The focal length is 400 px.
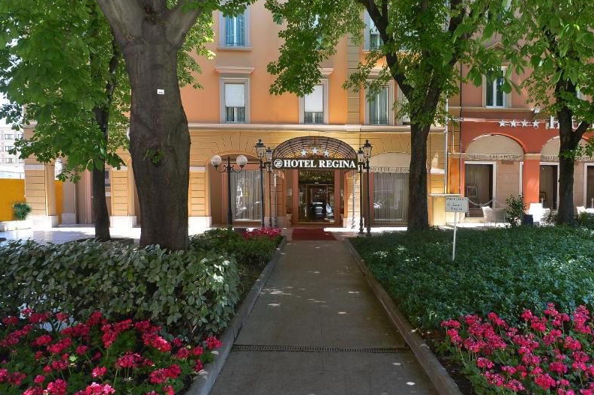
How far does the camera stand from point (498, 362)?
3515mm

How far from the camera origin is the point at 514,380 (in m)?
2.94

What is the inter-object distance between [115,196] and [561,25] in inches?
761

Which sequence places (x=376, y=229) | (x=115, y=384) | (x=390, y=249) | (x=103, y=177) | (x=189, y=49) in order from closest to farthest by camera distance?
1. (x=115, y=384)
2. (x=390, y=249)
3. (x=103, y=177)
4. (x=189, y=49)
5. (x=376, y=229)

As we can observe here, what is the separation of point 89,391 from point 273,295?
4.46 metres

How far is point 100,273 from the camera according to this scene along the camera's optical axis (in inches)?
174

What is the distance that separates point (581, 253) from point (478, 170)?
44.7 ft

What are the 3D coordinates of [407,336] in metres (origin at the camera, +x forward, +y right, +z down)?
(4.82, 1.37, 1.72)

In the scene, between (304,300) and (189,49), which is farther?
(189,49)

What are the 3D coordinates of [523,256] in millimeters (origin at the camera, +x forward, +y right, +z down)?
(6993, 4146, 1081)

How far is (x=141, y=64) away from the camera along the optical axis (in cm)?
489

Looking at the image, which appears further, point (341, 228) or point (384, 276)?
point (341, 228)

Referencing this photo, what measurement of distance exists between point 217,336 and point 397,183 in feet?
53.9

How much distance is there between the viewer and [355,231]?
57.7 feet

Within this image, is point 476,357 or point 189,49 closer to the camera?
point 476,357

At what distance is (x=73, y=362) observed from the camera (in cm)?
351

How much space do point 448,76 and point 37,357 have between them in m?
9.41

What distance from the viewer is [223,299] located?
444cm

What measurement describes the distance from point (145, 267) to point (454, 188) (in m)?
17.7

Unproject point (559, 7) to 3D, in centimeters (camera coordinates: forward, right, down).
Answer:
(450, 310, -223)

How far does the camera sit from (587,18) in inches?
241

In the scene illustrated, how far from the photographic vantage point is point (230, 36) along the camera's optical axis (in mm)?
19515

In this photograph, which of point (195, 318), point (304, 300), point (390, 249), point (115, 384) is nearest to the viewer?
point (115, 384)
